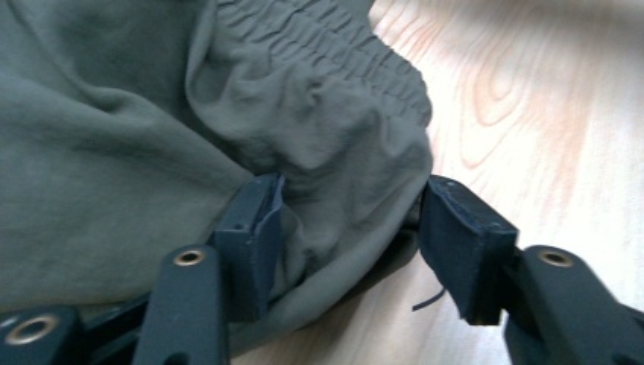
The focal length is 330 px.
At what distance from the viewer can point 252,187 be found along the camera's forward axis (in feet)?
0.30

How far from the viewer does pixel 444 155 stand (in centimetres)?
16.0

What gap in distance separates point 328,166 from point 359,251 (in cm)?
2.8

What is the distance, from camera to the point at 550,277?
61mm

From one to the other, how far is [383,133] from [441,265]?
0.05 meters

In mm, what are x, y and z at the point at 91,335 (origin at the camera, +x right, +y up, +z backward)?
(-42, -28, -60)

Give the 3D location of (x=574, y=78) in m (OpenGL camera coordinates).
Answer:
(0.148, 0.061, -0.191)

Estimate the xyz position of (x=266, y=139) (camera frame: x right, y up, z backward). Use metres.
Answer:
(-0.018, 0.014, -0.105)

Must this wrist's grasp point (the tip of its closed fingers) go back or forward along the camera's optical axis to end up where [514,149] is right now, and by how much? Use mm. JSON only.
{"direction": "forward", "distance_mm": 50}

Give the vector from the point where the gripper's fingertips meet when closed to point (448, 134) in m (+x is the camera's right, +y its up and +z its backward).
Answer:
(0.054, 0.032, -0.053)

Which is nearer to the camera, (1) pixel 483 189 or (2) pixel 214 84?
(2) pixel 214 84

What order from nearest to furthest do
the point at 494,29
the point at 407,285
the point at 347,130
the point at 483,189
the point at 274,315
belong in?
1. the point at 274,315
2. the point at 347,130
3. the point at 407,285
4. the point at 483,189
5. the point at 494,29

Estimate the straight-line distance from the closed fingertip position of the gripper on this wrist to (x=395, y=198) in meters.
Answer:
0.02

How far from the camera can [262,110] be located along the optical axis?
4.38 inches

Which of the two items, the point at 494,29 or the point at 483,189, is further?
the point at 494,29

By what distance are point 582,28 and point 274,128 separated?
0.23m

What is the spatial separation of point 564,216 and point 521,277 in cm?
10.6

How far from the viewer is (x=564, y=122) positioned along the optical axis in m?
0.17

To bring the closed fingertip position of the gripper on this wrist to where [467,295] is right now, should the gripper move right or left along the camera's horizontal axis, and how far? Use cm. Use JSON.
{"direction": "right", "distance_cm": 2.4}

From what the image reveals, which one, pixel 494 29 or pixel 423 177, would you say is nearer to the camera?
pixel 423 177

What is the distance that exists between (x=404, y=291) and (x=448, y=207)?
57mm

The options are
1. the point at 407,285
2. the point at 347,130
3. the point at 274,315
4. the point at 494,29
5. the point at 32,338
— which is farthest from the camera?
the point at 494,29

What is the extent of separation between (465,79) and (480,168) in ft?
0.19

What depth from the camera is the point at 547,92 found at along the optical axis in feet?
0.61

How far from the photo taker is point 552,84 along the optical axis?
0.19 meters

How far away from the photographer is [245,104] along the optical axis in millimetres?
114

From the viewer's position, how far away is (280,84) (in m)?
0.12
